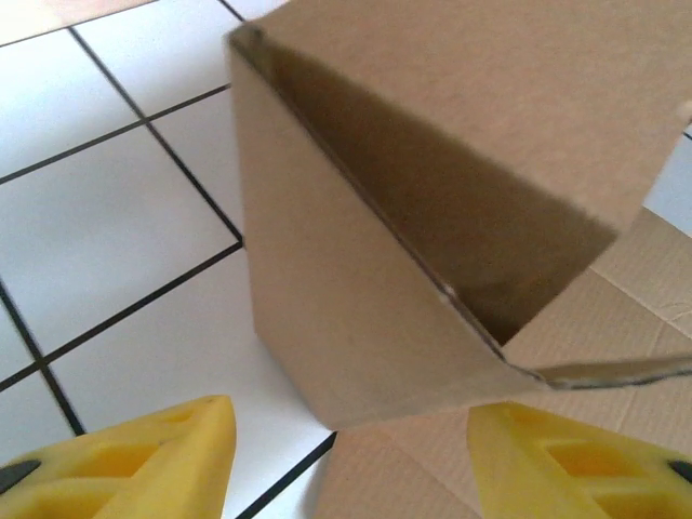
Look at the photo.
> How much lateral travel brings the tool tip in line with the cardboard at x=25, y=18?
19.5 cm left
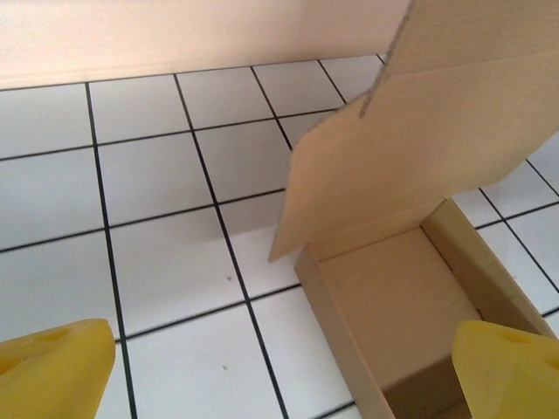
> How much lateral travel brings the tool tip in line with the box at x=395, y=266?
11.0 cm right
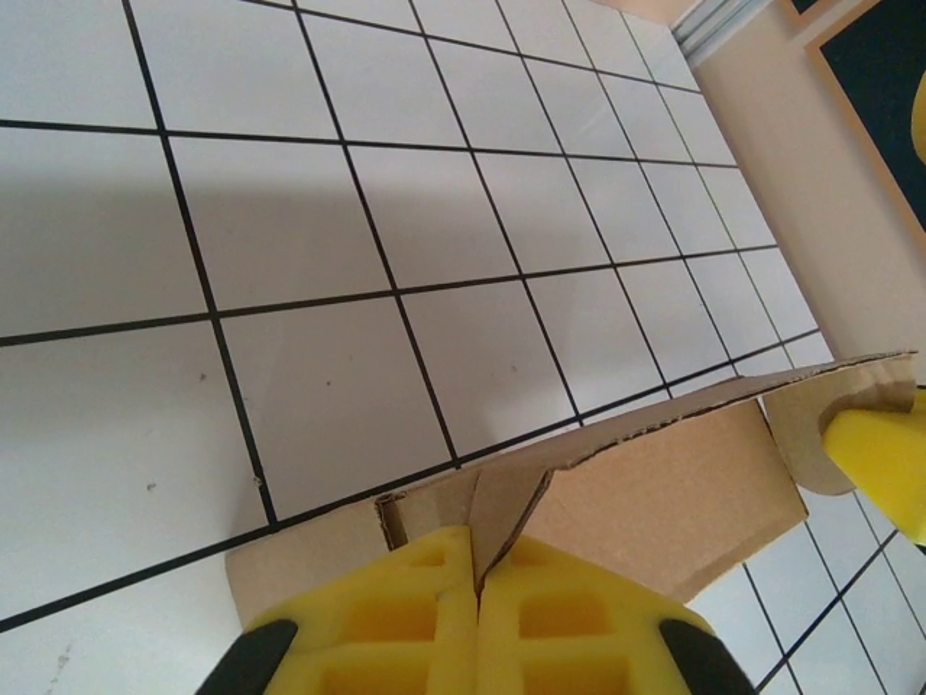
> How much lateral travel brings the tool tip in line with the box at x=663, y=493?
5.6 cm right
